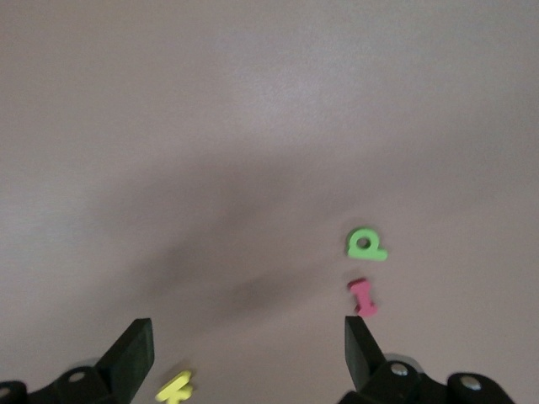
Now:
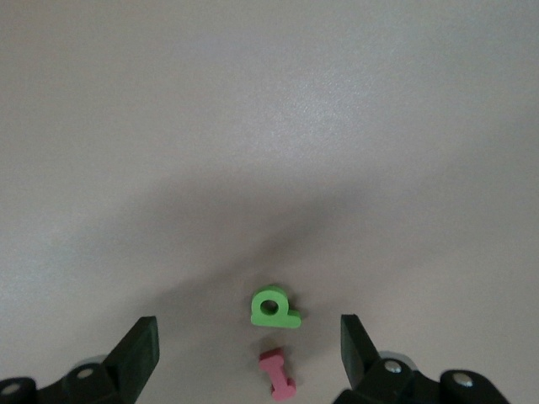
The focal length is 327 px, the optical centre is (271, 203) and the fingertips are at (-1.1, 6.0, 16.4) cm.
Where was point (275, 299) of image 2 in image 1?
[369, 237]
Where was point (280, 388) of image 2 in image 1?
[365, 307]
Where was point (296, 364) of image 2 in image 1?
[378, 290]
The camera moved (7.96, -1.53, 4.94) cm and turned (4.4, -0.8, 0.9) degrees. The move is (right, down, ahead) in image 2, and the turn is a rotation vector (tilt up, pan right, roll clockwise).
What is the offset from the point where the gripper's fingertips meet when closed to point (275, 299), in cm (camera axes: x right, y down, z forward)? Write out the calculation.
Same point in image 1: (369, 237)
Lens distortion: small
Corrected for the turn = (369, 237) rotated by (-4.4, 0.8, -0.9) degrees = (376, 261)
Parallax in x = 376 - 275 = 101 px
Pixels from centre = 376 - 271 = 105 px
Depth = (focal length × move right - pixels from centre × move ahead) / parallax = (327 × 7.96 - 105 × 4.94) / 101 = (2602.92 - 518.7) / 101 = 2084.22 / 101 = 20.6 cm
Right of the camera = (x - centre x) × depth / focal length = (275 - 271) × 20.6 / 327 = 0.3 cm
Down from the camera = (y - centre y) × depth / focal length = (299 - 203) × 20.6 / 327 = 6.0 cm
Offset = (right, down, depth) - fingertips = (0.3, 6.0, 20.6) - (-1.1, 6.0, 16.4) = (1.4, 0.0, 4.2) cm
Is that point where the fingertips would close? no
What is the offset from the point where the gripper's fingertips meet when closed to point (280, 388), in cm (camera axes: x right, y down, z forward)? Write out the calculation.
Same point in image 1: (365, 307)
Lens distortion: small
Corrected for the turn = (365, 307) rotated by (-4.4, 0.8, -0.9) degrees = (375, 334)
Parallax in x = 375 - 280 = 95 px
Pixels from centre = 375 - 271 = 104 px
Depth = (focal length × move right - pixels from centre × move ahead) / parallax = (327 × 7.96 - 104 × 4.94) / 95 = (2602.92 - 513.76) / 95 = 2089.16 / 95 = 22.0 cm
Right of the camera ≈ 0.6 cm
Down from the camera ≈ 12.6 cm
Offset = (right, down, depth) - fingertips = (0.6, 12.6, 22.0) - (-1.1, 6.0, 16.4) = (1.7, 6.6, 5.6) cm
Is that point where the fingertips would close? no
